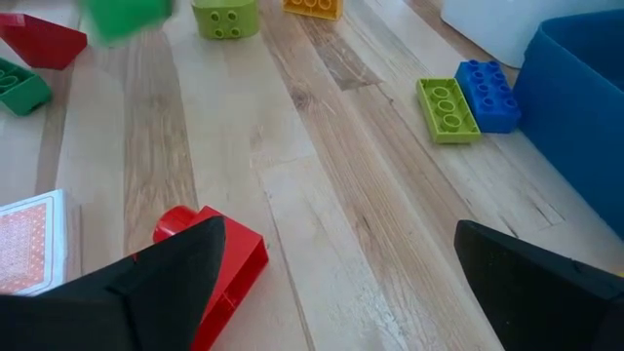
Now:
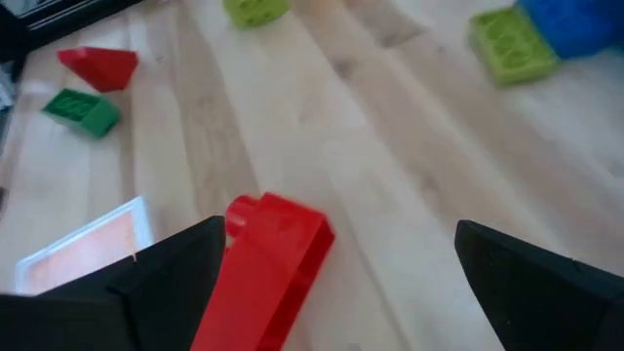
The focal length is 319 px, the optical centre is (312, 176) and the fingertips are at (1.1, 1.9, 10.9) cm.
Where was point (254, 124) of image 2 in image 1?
[204, 136]
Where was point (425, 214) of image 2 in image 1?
[357, 250]
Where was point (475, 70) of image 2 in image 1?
[416, 125]
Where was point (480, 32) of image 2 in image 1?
[424, 94]
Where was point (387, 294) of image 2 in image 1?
[310, 324]
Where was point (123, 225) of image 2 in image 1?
[33, 218]
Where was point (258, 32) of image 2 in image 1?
[224, 47]
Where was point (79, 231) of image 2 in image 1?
out of view
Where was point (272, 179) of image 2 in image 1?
[212, 195]
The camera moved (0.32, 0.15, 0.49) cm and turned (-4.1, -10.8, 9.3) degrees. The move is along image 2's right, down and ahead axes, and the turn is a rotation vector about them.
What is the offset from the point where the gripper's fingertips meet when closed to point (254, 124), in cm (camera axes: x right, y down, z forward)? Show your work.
In image 1: (204, 136)
Lens distortion: small
With the camera's turn undone = (204, 136) rotated by (4.1, 10.8, -9.3) degrees = (260, 128)
Parallax in x = 260 - 254 = 6 px, too small to triangulate
Depth ≈ 24.6 cm
Right of the camera = (x - centre x) * depth / focal length = (254 - 312) * 24.6 / 319 = -4.5 cm
Down from the camera = (y - centre y) * depth / focal length = (124 - 176) * 24.6 / 319 = -4.0 cm
Offset = (right, down, depth) - fingertips = (-4.5, -4.0, 24.6) - (1.1, 1.9, 10.9) = (-5.6, -5.9, 13.7) cm
If I closed now, would that point be between the fingertips? no
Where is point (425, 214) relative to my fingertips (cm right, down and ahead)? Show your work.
In image 1: (357, 250)
Lens distortion: small
With the camera's turn undone = (357, 250) rotated by (4.1, 10.8, -9.3) degrees = (430, 216)
Parallax in x = 430 - 425 = 5 px, too small to triangulate
Depth ≈ 17.7 cm
Right of the camera = (x - centre x) * depth / focal length = (425 - 312) * 17.7 / 319 = 6.3 cm
Down from the camera = (y - centre y) * depth / focal length = (214 - 176) * 17.7 / 319 = 2.1 cm
Offset = (right, down, depth) - fingertips = (6.3, 2.1, 17.7) - (1.1, 1.9, 10.9) = (5.2, 0.2, 6.8) cm
If I closed now, would that point be between the fingertips? no
